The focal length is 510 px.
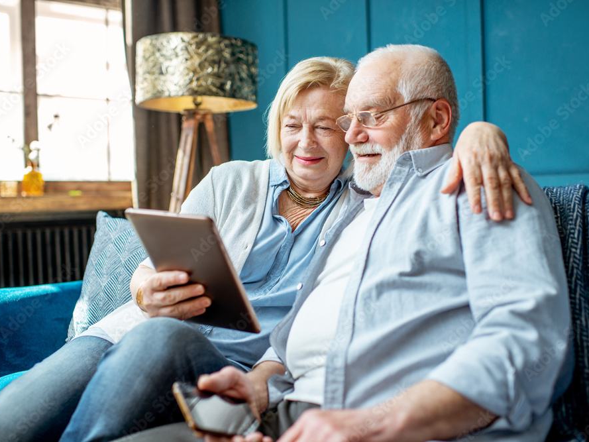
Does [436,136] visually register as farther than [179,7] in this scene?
No

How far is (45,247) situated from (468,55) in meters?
2.51

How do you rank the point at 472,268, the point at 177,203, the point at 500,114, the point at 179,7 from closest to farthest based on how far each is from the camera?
the point at 472,268, the point at 500,114, the point at 177,203, the point at 179,7

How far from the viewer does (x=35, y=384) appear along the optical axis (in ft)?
3.51

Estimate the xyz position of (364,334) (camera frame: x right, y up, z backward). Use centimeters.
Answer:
(12, -19, -87)

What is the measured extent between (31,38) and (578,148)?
3091 mm

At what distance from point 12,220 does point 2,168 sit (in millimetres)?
481

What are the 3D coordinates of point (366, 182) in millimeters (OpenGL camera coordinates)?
(168, 89, -1192)

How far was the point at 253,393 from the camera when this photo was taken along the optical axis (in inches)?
36.5

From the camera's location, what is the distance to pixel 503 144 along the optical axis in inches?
36.6

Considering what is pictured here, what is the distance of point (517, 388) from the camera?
711 mm

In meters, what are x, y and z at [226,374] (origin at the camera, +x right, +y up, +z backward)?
(-0.11, -0.26, -0.86)

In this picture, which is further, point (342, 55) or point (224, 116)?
point (224, 116)

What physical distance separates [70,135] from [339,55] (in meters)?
1.84

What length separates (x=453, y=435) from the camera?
73 cm

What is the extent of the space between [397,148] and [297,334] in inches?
19.0

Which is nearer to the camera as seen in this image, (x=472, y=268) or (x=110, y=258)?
(x=472, y=268)

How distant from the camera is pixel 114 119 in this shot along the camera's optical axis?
11.6ft

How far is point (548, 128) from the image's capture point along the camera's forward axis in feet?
5.88

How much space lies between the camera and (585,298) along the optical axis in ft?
3.00

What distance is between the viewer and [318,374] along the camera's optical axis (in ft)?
3.06

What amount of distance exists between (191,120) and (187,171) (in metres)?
0.26

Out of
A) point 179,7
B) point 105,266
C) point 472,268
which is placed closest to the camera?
point 472,268
